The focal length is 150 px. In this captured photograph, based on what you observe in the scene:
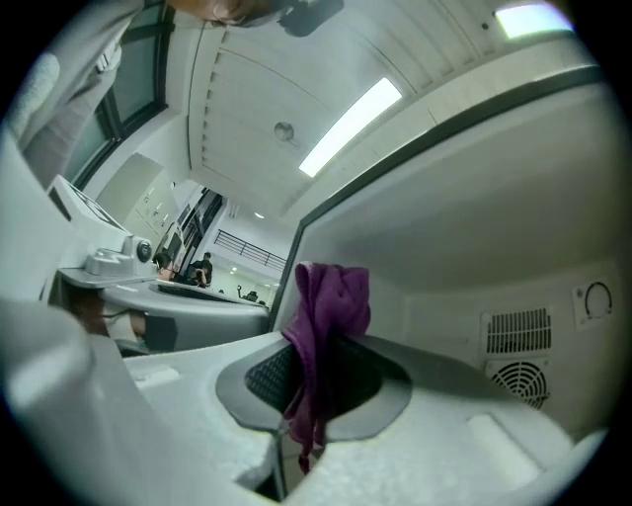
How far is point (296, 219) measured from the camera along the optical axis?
3.19 metres

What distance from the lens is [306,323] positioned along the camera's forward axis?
0.290ft

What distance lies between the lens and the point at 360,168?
1.66 meters

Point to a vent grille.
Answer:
(519, 380)

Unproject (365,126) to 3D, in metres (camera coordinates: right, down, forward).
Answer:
(0.412, -1.070, 1.018)

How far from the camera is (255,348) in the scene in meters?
0.07

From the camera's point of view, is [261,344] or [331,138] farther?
[331,138]

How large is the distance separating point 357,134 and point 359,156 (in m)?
0.44

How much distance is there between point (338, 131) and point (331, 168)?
709mm

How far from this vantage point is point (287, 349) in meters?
0.08

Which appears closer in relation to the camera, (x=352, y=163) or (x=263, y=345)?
(x=263, y=345)

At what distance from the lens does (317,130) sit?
1388 mm

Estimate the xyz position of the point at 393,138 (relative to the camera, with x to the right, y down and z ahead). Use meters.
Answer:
(0.764, -1.144, 1.192)

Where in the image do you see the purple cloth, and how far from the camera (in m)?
[326,315], 0.090 m

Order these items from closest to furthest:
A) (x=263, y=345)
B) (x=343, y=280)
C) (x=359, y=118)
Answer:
(x=263, y=345)
(x=343, y=280)
(x=359, y=118)

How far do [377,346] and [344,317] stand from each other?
30 millimetres

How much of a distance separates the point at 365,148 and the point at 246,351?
1.86 m

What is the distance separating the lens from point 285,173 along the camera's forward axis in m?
2.09

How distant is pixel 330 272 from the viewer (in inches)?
3.86
